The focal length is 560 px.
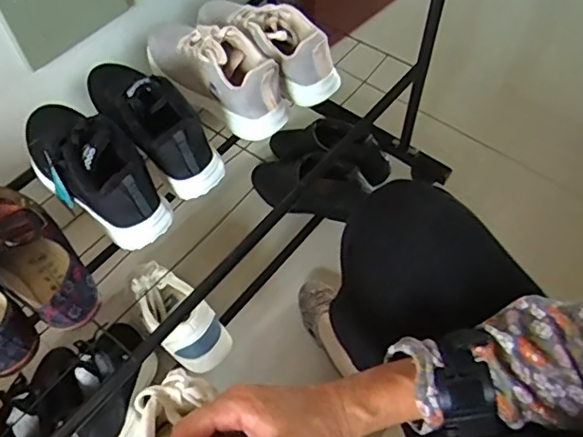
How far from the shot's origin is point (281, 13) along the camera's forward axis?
77.5cm

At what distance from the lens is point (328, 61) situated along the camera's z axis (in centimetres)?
75.4

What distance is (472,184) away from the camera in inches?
48.40

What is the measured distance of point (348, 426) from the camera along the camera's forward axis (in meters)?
0.367

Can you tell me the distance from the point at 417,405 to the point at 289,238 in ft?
2.072

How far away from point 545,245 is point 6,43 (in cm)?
113.7

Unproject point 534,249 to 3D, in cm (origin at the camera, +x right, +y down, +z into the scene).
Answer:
(56.1, 7.2, 129.6)

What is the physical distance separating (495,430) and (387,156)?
0.687 meters

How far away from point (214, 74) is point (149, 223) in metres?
0.212

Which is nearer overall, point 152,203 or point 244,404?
point 244,404

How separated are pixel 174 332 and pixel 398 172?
503mm

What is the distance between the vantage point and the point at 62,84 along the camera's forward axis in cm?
84.7

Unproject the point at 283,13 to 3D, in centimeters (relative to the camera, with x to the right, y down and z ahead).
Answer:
(-1.1, -28.7, 77.4)

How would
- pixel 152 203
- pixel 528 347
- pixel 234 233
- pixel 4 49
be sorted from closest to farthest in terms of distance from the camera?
pixel 528 347 → pixel 152 203 → pixel 4 49 → pixel 234 233

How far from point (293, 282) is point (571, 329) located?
0.700 m

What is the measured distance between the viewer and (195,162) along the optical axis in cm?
66.0

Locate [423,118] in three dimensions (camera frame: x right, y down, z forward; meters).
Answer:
(0.274, -0.207, 1.155)

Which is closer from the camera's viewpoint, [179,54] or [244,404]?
[244,404]

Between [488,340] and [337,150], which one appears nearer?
[488,340]

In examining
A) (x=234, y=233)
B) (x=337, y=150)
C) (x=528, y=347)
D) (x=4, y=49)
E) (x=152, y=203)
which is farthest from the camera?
(x=234, y=233)

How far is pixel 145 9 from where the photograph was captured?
0.905 metres

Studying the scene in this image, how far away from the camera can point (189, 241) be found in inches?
42.80

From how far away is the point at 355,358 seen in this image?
721mm
